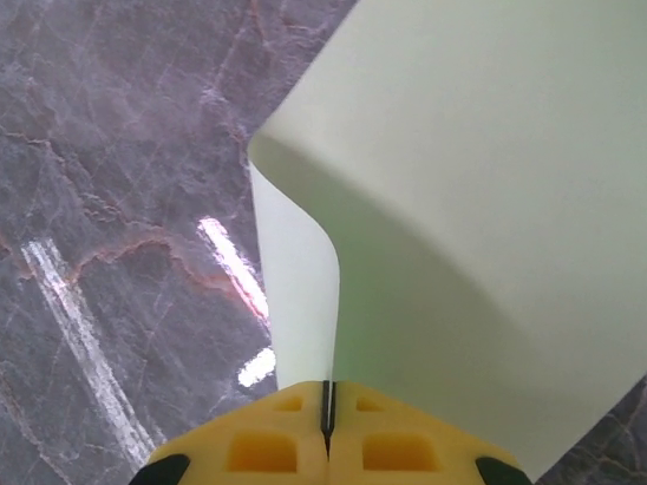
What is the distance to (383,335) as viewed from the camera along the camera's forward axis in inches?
3.58

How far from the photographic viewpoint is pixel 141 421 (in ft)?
0.43

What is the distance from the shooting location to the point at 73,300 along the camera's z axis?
0.14 m

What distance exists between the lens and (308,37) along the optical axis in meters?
0.11

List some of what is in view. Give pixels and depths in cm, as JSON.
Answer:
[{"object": "paper", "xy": [517, 165], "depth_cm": 8.3}]

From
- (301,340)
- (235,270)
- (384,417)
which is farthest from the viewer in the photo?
(235,270)

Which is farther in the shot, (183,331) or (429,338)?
(183,331)

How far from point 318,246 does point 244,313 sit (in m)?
0.04

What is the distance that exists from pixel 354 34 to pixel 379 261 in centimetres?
5.7

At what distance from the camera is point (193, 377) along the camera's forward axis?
0.12 meters

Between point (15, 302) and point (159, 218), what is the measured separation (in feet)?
0.21

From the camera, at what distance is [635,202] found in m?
0.09

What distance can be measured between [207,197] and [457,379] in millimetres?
78

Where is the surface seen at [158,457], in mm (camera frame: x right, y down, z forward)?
(-23, 30, 66)

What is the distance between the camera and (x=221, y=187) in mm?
122

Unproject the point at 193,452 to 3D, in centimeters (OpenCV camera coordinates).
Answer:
(-1.8, 3.0, 6.6)

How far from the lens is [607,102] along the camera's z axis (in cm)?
9.0

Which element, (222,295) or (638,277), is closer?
(638,277)
